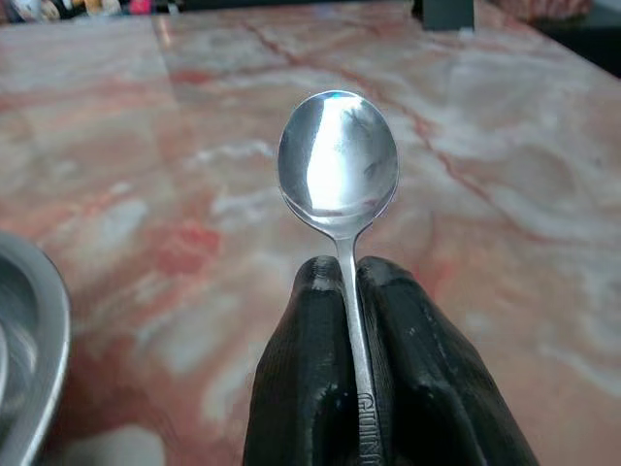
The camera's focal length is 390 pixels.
Operator: I'm trying to tell which is farther from the camera, the spoon seen at <337, 166> or the point at <98, 236>.
Robot: The point at <98, 236>.
Operator: What depth does the camera see the point at <497, 62> at, in cm?
Robot: About 38.6 centimetres.
Operator: How much extra depth does the point at <473, 162> have over the point at <365, 183>, in cm?
Robot: About 12.4 centimetres.
Operator: depth check: the point at <247, 116> vs the point at <504, 200>, which is farther
Robot: The point at <247, 116>.
Operator: What's the as-the-crow-flies distance from the point at <247, 116> to the spoon seen at <337, 166>, in cm?
Robot: About 21.9 centimetres.
